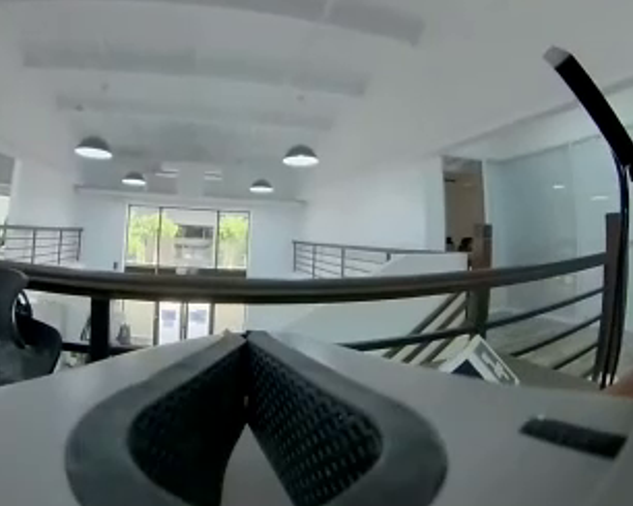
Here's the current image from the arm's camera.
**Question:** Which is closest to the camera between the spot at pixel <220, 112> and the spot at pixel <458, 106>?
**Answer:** The spot at pixel <458, 106>

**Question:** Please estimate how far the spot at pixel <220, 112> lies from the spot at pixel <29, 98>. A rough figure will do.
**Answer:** Roughly 11 feet

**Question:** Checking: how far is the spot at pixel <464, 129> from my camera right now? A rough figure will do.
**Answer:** Roughly 11 feet

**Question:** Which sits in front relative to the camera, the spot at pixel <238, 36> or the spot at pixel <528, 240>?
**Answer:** The spot at pixel <238, 36>

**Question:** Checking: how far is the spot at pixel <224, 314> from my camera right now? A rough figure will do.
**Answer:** Roughly 31 feet

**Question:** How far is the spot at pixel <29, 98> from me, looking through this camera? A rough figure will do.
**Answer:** Roughly 11 feet

